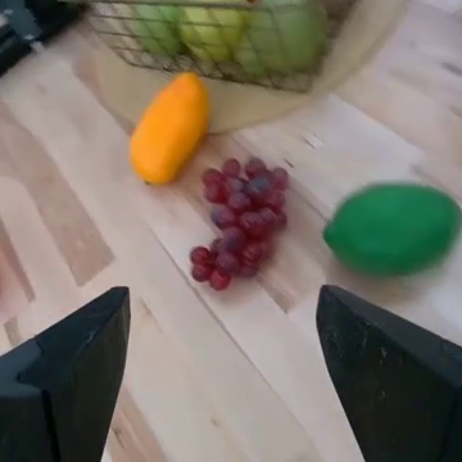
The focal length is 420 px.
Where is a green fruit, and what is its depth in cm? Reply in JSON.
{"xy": [394, 226], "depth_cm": 27.0}
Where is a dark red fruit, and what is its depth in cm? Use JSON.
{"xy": [221, 280], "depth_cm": 33.0}
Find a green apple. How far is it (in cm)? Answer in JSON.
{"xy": [212, 26], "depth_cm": 41.9}
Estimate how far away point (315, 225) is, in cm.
35.3
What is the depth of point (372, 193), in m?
0.285
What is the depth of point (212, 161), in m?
0.423
